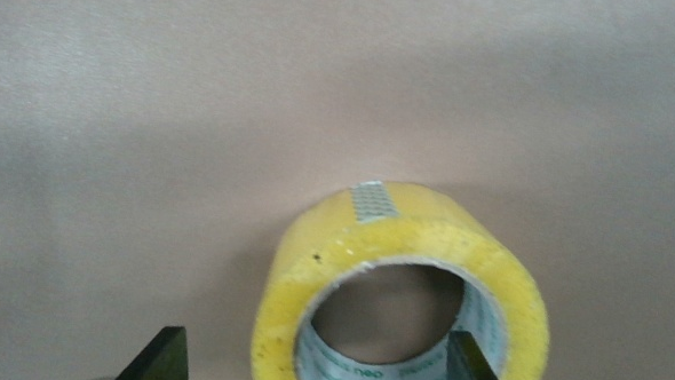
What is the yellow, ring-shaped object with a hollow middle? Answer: It is a roll of packing tape.
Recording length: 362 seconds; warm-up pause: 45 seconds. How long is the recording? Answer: The recording is 362 seconds long.
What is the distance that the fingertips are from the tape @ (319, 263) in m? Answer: 0.041 m.
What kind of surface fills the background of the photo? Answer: A plain, dull greyish-brown surface
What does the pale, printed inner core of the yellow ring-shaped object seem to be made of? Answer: It seems to be made of cardboard or paper.
